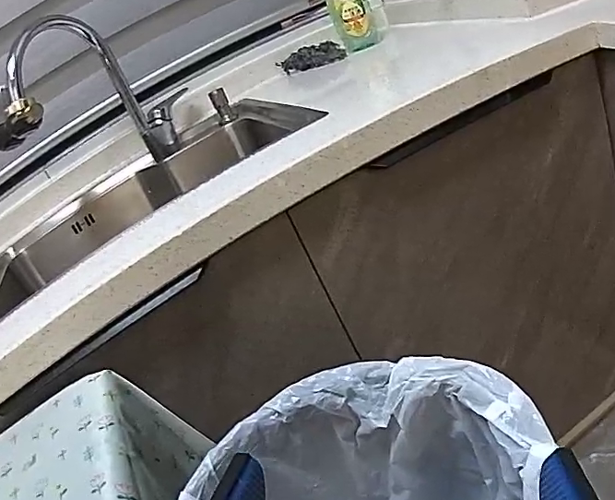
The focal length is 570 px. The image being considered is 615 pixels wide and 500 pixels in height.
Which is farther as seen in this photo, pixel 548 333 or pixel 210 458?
pixel 548 333

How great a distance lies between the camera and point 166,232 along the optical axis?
1.962 feet

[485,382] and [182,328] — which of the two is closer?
[485,382]

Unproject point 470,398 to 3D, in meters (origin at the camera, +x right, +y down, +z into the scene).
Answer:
(0.091, 0.083, 0.303)

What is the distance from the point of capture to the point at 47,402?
55.6cm

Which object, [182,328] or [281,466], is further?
[182,328]

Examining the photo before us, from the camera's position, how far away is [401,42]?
978 millimetres

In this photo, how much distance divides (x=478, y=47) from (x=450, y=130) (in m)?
0.17

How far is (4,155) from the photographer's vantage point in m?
1.04

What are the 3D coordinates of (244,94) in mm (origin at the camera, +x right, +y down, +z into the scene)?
(-132, -314, 1127)

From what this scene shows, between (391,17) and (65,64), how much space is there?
68.9 cm

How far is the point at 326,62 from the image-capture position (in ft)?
3.48

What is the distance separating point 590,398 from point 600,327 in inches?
6.48

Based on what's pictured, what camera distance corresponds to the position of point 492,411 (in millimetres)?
283

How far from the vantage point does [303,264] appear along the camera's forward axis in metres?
0.66

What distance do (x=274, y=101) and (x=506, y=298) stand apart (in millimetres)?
496

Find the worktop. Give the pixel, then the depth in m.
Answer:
(58, 479), 0.428 m

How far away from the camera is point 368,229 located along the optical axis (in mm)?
679
